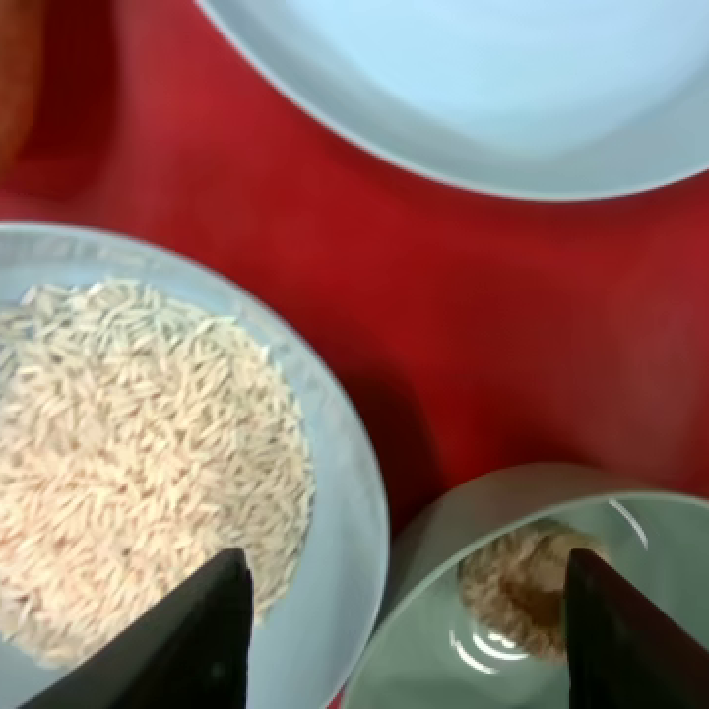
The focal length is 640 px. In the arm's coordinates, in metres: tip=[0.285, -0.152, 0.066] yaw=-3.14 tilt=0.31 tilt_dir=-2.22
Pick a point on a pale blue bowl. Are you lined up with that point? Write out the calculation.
Pale blue bowl: at (532, 99)
Where the gripper would land: (355, 428)
Offset right in the picture ≈ 0.042 m
Offset up in the picture ≈ 0.082 m
Picture right, in the arm's axes = (cos(yaw), sin(yaw)) = (cos(-3.14), sin(-3.14)) = (-1.000, -0.002)
Picture up, in the arm's axes = (-sin(yaw), cos(yaw)) = (0.002, -1.000)
Move = offset right × picture right + offset up × picture up = 0.042 × (-1.000, -0.002) + 0.082 × (0.002, -1.000) = (-0.042, -0.082) m
New position = tip + move = (0.285, -0.152) + (-0.042, -0.082) = (0.243, -0.234) m
Length of the move = √((-0.042)² + (-0.082)²) = 0.092 m
Lined up (within 0.02 m)? 0.092 ≥ 0.02, so no
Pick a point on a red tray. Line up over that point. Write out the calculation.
Red tray: at (532, 331)
Where the gripper would land: (355, 428)
Offset right in the picture ≈ 0.047 m
Offset up in the picture ≈ 0.025 m
Picture right, in the arm's axes = (cos(yaw), sin(yaw)) = (cos(-3.14), sin(-3.14)) = (-1.000, -0.002)
Picture up, in the arm's axes = (-sin(yaw), cos(yaw)) = (0.002, -1.000)
Move = offset right × picture right + offset up × picture up = 0.047 × (-1.000, -0.002) + 0.025 × (0.002, -1.000) = (-0.047, -0.025) m
New position = tip + move = (0.285, -0.152) + (-0.047, -0.025) = (0.238, -0.177) m
Length of the move = √((-0.047)² + (-0.025)²) = 0.053 m
Lined up before moving (within 0.02 m)? 0.053 ≥ 0.02, so no
